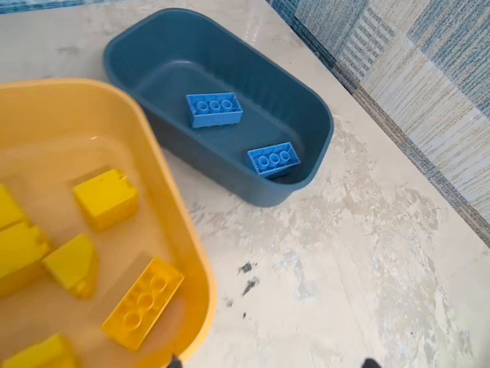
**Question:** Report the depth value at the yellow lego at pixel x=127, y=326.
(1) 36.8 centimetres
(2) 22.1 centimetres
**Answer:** 2

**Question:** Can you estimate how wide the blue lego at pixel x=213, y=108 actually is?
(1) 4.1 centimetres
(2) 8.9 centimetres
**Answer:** 1

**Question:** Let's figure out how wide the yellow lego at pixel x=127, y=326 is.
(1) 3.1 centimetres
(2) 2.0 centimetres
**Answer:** 1

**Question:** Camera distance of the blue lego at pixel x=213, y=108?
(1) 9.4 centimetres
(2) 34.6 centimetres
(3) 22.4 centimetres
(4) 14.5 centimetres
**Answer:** 2

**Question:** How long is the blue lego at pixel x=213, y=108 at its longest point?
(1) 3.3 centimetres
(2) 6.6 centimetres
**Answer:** 2

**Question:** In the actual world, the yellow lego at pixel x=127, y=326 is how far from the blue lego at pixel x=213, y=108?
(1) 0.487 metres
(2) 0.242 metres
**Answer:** 2

